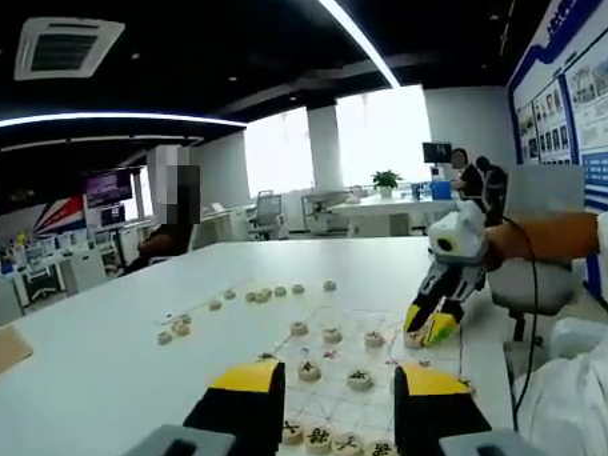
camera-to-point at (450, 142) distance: 13.5 feet.
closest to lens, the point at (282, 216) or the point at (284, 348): The point at (284, 348).
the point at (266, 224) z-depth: 15.0 feet.
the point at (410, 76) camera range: 13.7 feet.
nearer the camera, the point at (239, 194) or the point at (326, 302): The point at (326, 302).
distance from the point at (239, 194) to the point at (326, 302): 19.2 feet.
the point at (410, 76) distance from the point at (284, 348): 16.7 feet.
